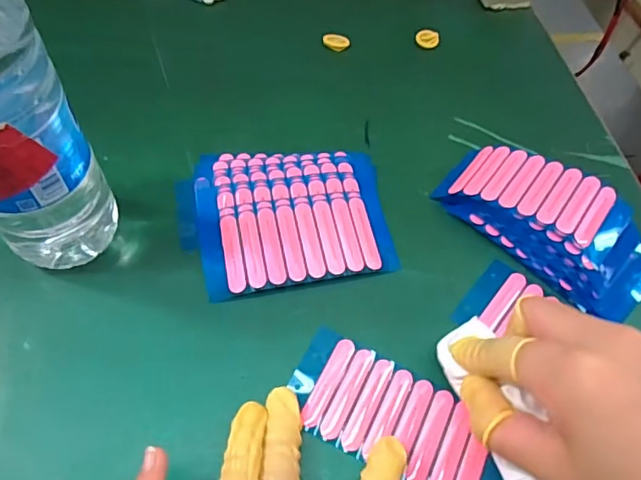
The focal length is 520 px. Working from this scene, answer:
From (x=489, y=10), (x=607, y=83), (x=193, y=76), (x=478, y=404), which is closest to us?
(x=478, y=404)

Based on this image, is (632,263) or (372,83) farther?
(372,83)

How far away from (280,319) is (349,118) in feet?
0.55

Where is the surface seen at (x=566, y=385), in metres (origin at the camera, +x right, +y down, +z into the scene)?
(0.092, 0.055, 0.194)

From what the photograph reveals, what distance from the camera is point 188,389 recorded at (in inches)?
10.83

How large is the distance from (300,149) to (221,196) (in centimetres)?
7.0

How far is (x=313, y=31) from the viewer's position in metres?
0.44

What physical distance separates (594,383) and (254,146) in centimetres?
25.7

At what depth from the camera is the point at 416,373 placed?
0.940 ft

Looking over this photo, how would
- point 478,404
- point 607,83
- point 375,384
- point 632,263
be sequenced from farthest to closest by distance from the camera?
1. point 607,83
2. point 632,263
3. point 375,384
4. point 478,404

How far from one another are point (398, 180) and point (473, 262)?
77 mm

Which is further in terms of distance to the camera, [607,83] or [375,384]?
[607,83]

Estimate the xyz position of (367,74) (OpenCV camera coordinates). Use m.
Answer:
(0.037, -0.132, 0.412)

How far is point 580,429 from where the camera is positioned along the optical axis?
19.0cm

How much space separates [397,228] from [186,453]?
180 mm

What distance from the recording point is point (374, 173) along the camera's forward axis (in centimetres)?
35.6

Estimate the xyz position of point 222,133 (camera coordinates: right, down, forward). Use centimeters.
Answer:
(-7.0, -7.6, 37.0)

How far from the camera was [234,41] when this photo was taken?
0.43 m

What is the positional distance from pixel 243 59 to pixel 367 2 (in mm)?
134

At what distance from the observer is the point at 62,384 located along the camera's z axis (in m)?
0.27

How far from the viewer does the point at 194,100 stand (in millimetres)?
387

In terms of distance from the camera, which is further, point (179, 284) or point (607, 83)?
point (607, 83)

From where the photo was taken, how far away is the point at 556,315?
0.742ft
